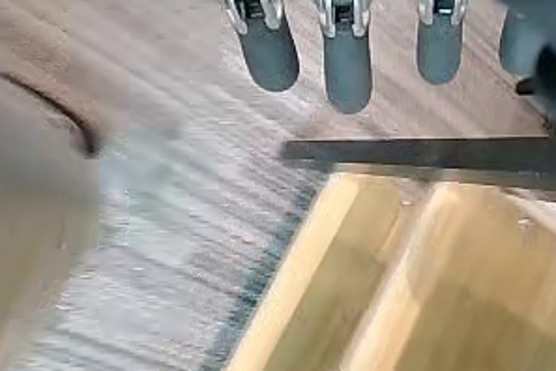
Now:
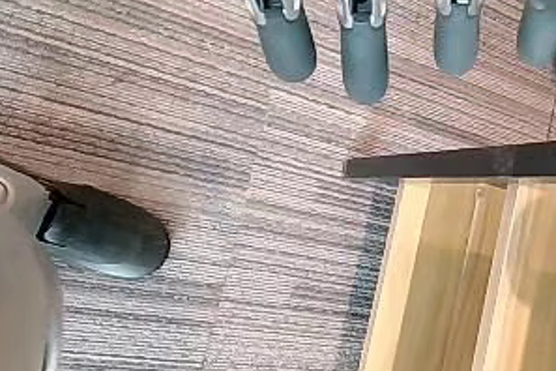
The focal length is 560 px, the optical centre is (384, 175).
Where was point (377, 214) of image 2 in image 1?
[298, 204]
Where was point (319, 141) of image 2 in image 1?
[262, 115]
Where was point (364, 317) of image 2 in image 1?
[254, 304]
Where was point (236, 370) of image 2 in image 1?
[104, 323]
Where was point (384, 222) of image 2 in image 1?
[303, 213]
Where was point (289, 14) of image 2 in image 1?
moved
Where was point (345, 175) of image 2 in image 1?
[278, 156]
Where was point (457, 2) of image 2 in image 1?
moved
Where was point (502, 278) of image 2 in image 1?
[398, 273]
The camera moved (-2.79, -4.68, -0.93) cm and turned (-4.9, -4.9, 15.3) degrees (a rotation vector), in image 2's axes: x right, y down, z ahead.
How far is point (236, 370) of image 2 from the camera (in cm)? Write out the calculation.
Same point in image 1: (104, 323)
Lens distortion: small
Corrected for the turn = (104, 323) rotated by (4.9, 4.9, -15.3) degrees = (206, 327)
Disparity in y = 327 − 370 = -43 px
Pixels from centre = 327 − 175 = 152 px
Depth = (focal length × move down − pixels from centre × move ahead) ÷ disparity = (560 × (-4.68) − 152 × (-0.93)) ÷ (-43) = (-2620.8 − (-141.36)) ÷ (-43) = -2479.44 ÷ (-43) = 57.7 cm
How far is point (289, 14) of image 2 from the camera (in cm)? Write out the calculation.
Same point in image 1: it moved, so can't triangulate
Depth by eye ≈ 15.8 cm
